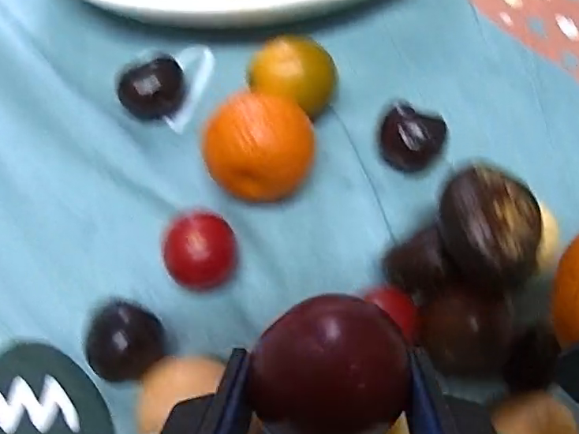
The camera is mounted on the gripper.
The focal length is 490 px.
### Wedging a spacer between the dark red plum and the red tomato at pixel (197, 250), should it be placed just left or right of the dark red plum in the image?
Left.

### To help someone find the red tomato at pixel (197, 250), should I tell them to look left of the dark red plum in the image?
Yes.

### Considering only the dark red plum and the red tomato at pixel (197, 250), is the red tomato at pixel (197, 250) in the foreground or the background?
The background.

